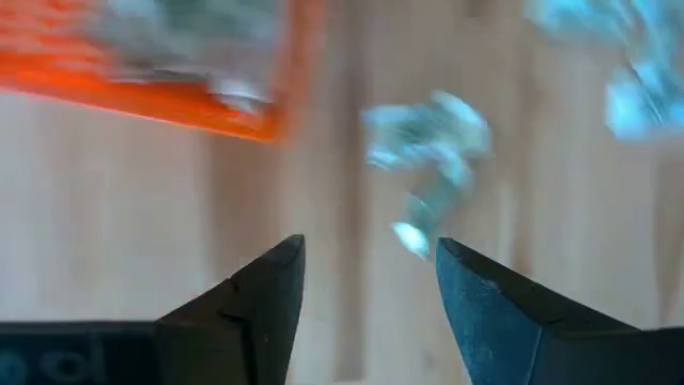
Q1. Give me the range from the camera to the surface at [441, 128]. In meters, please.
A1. Around 0.189 meters.

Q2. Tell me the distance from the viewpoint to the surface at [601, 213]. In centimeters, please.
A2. Around 20.5 centimeters.

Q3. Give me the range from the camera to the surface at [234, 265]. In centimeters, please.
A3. Around 18.4 centimeters.

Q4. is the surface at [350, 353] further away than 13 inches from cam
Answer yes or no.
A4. No.

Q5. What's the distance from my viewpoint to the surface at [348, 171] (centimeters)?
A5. Around 18.6 centimeters.

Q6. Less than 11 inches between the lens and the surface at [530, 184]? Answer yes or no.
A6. Yes.

